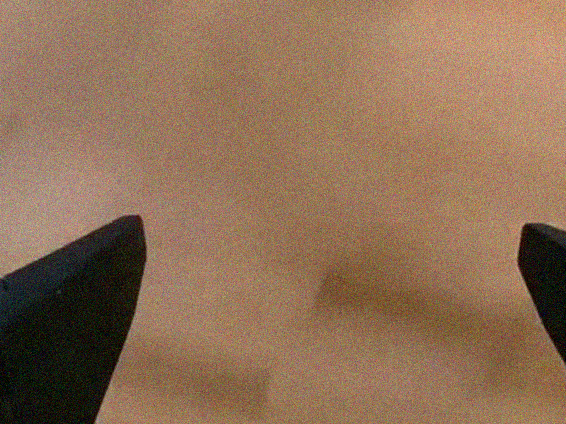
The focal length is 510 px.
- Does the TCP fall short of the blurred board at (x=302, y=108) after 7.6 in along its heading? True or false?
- true
